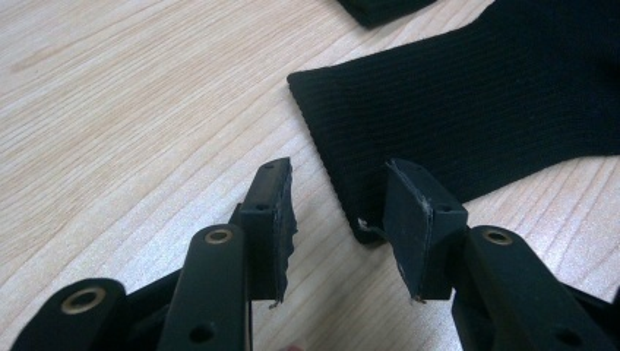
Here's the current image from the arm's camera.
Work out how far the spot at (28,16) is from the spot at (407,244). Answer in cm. around 22.1 centimeters
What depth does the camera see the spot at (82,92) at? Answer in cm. around 14.5 centimeters
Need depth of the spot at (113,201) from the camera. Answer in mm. around 122 millimeters
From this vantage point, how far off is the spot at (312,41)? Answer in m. around 0.150 meters
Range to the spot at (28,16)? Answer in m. around 0.169 meters
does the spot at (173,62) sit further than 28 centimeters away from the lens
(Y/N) N
